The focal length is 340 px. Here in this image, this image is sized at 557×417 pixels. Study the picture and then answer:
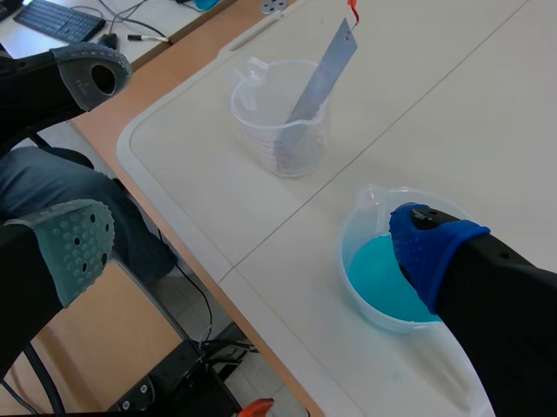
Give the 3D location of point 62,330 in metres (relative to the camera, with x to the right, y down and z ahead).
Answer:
(-0.366, 0.206, 0.557)

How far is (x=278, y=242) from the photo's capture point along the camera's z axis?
33.0 cm

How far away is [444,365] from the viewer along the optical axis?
0.837 feet

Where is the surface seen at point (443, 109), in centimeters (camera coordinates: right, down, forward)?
(17.6, -10.8, 37.1)

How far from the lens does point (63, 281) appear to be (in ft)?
0.297

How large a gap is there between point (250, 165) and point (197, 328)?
101.3 cm

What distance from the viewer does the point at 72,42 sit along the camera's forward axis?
99.8cm

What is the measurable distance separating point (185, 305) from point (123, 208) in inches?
17.37

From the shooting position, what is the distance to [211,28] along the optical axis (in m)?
0.926

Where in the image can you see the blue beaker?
(383, 270)

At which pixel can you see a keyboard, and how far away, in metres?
(65, 17), 1.069 metres

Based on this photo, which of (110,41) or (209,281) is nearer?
(209,281)

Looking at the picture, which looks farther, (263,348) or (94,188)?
(94,188)

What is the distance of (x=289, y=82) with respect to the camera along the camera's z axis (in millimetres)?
343

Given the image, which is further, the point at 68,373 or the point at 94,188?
the point at 94,188

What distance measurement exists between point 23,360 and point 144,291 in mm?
217

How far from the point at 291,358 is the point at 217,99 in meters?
0.329

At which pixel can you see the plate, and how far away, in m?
[318, 82], 0.299 m

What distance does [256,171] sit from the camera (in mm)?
378

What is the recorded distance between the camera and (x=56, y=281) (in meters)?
0.088
